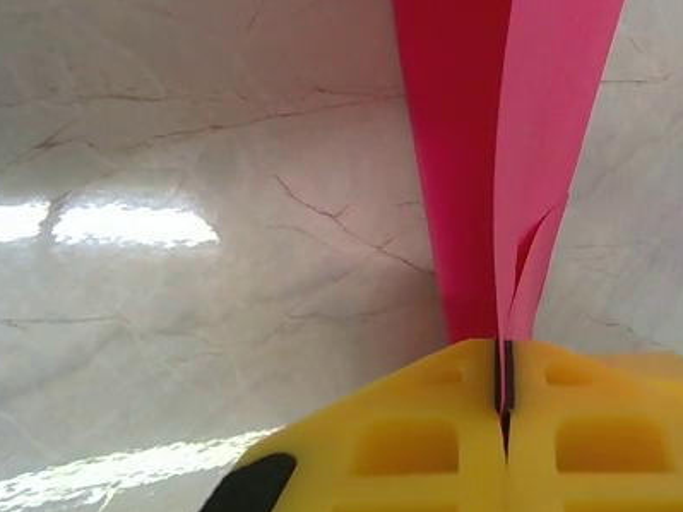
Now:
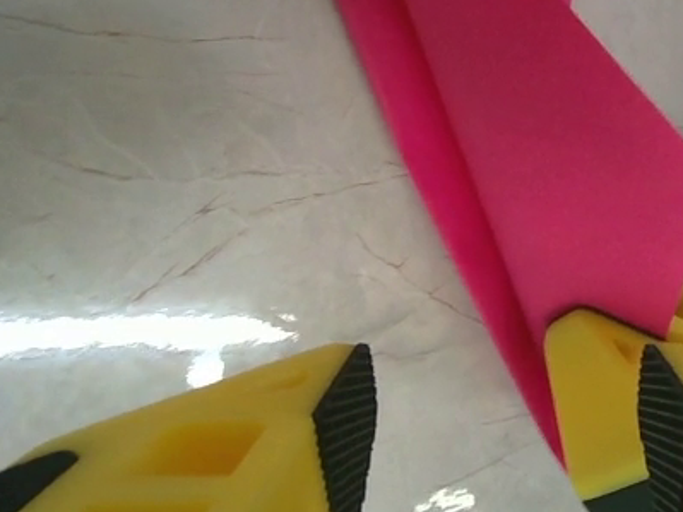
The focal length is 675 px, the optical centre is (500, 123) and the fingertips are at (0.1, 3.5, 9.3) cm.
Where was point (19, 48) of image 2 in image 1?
out of view
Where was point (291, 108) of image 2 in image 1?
[169, 12]
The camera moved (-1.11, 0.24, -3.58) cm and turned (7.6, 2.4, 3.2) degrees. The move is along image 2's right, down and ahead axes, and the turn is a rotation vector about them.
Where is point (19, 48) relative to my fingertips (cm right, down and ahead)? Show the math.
Same point in image 1: out of view, so can't triangulate
Depth by eye ≈ 9.8 cm
Right of the camera = (x - centre x) × depth / focal length = (19 - 500) × 9.8 / 675 = -7.0 cm
Down from the camera = (y - centre y) × depth / focal length = (48 - 123) × 9.8 / 675 = -1.1 cm
From the fingertips = (right, down, depth) - fingertips = (-7.0, -1.1, 9.8) - (0.1, 3.5, 9.3) = (-7.1, -4.6, 0.5) cm
Between the fingers? no
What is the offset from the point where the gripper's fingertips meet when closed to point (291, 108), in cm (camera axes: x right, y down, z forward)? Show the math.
Same point in image 1: (169, 12)
Lens distortion: small
Corrected for the turn = (169, 12) rotated by (-7.6, -2.4, -3.2) degrees = (134, 121)
Disparity in x = 134 - 291 = -157 px
Pixels from centre = 134 - 500 = -366 px
Depth = (focal length × move right - pixels from centre × move ahead) / disparity = (675 × (-1.11) - (-366) × (-3.58)) / (-157) = (-749.25 - 1310.28) / (-157) = -2059.53 / (-157) = 13.1 cm
Right of the camera = (x - centre x) × depth / focal length = (291 - 500) × 13.1 / 675 = -4.1 cm
Down from the camera = (y - centre y) × depth / focal length = (108 - 123) × 13.1 / 675 = -0.3 cm
From the fingertips = (right, down, depth) - fingertips = (-4.1, -0.3, 13.1) - (0.1, 3.5, 9.3) = (-4.2, -3.8, 3.8) cm
Between the fingers? no
